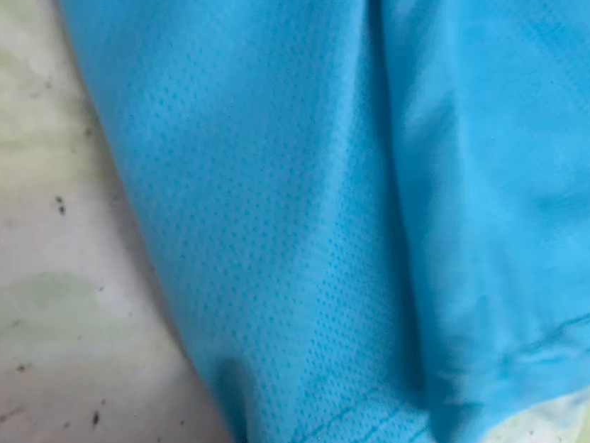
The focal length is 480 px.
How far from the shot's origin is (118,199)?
77mm

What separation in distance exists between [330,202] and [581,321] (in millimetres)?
90

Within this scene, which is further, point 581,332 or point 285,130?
point 581,332

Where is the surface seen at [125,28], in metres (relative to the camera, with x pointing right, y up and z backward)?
(-0.026, 0.027, -0.069)

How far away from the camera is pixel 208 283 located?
0.081m

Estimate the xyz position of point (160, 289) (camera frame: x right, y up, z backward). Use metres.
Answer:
(-0.024, -0.011, -0.083)

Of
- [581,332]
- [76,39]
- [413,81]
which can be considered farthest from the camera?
[581,332]

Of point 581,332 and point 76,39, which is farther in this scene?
point 581,332

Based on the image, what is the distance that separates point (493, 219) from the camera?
10.7cm

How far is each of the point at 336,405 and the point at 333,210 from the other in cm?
4.0

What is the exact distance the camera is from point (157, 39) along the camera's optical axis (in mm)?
70

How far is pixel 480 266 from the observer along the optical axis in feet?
0.350

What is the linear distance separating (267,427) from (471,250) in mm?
52

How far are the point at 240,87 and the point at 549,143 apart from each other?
7.3cm

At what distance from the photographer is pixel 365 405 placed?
0.347 ft

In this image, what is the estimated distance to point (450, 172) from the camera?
93mm

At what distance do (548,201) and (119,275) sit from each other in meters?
0.095

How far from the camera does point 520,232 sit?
0.368 ft

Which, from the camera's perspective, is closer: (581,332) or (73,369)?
(73,369)

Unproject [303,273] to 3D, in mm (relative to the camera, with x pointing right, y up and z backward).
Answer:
(1, -9, -87)

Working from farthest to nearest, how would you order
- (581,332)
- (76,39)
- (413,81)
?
(581,332) → (413,81) → (76,39)

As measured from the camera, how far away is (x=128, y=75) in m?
0.070
